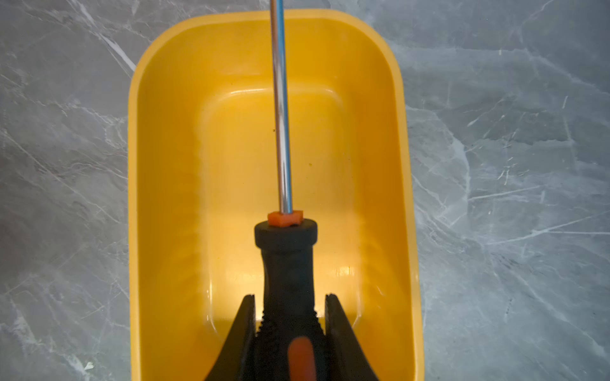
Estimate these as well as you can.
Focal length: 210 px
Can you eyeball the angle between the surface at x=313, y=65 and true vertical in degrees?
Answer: approx. 5 deg
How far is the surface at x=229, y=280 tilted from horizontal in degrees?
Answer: approx. 1 deg
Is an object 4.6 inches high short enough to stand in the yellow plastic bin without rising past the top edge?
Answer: no
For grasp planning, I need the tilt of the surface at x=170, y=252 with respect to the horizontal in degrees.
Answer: approx. 85 deg
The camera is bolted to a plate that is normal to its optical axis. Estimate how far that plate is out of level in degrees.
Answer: approx. 2 deg
